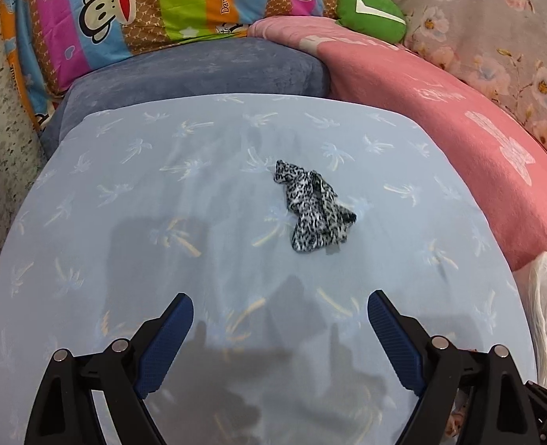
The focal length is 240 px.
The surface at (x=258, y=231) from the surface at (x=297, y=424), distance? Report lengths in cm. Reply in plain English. Close to 15.5 cm.
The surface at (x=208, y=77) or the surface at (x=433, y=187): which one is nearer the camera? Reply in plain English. The surface at (x=433, y=187).
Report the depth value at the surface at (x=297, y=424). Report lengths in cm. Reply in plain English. The surface at (x=297, y=424) sits about 11.7 cm away.
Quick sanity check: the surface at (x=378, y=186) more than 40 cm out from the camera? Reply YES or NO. NO
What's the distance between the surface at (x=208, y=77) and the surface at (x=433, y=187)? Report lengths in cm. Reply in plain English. Around 49.0 cm.
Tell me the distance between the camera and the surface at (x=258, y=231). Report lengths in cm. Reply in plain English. 20.6 cm, roughly.
